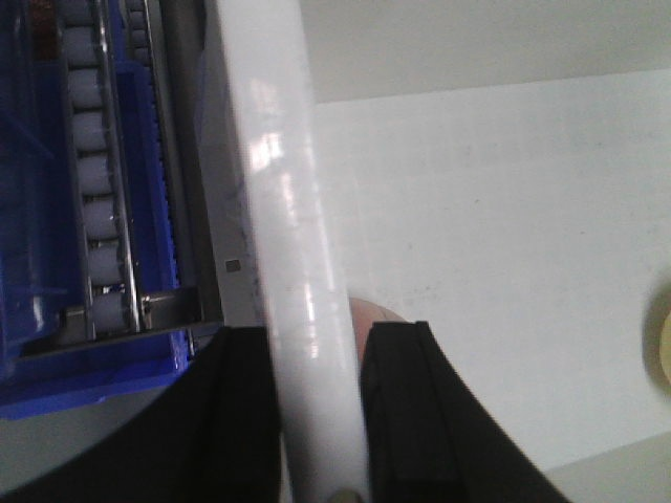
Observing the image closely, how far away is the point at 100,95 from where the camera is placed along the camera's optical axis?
0.424 m

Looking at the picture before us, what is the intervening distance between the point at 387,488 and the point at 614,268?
14.23 inches

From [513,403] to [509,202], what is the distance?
5.33 inches

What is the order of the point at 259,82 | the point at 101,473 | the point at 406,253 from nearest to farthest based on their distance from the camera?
the point at 101,473, the point at 259,82, the point at 406,253

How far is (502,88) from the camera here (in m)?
0.356

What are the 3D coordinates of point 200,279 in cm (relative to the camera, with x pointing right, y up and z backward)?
(-8.7, -3.5, -36.6)

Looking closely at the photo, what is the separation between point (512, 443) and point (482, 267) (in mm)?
279

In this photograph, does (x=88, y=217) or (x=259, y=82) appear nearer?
(x=259, y=82)

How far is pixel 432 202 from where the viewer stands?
0.338m

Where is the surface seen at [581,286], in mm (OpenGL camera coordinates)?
(182, -40, -364)

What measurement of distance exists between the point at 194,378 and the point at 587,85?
0.391 meters

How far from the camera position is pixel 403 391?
0.285ft

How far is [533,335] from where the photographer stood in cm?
35.1

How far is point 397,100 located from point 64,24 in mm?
289

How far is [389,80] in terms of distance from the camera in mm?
314

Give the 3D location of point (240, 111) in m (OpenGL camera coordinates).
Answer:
(-0.014, 0.021, -0.091)

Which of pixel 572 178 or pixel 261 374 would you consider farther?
pixel 572 178

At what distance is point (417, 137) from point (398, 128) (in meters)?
0.014

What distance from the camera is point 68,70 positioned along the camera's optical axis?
1.387 ft

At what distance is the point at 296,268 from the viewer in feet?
0.296

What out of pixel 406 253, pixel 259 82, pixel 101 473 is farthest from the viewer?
pixel 406 253

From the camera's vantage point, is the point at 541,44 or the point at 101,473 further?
the point at 541,44

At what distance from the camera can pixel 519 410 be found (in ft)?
1.134
